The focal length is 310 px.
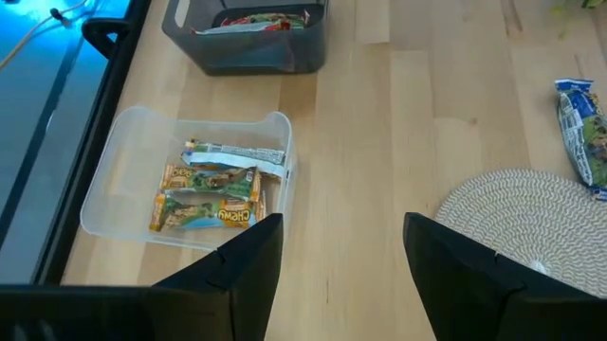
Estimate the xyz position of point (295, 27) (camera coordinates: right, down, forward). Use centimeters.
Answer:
(-1.4, -19.1, 40.0)

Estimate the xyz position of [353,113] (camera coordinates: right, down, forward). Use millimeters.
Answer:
(57, -74, 375)

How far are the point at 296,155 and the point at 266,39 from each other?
13.8cm

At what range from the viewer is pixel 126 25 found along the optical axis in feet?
1.48

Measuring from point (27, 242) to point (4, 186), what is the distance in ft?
1.14

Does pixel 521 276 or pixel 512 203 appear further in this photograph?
pixel 512 203

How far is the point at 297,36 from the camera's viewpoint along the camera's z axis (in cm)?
34.1

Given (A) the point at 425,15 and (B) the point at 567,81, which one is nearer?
(B) the point at 567,81

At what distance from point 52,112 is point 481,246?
6.722 feet

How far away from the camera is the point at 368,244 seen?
317 millimetres

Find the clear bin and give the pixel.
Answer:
(123,189)

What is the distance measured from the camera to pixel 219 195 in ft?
1.09

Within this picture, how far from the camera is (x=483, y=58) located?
1.217 ft

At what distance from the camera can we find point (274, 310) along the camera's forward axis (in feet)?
1.01

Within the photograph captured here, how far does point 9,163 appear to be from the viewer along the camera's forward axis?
4.869 ft

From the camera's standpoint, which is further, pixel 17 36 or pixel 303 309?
pixel 17 36

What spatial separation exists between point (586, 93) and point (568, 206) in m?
0.12

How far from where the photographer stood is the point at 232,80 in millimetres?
422
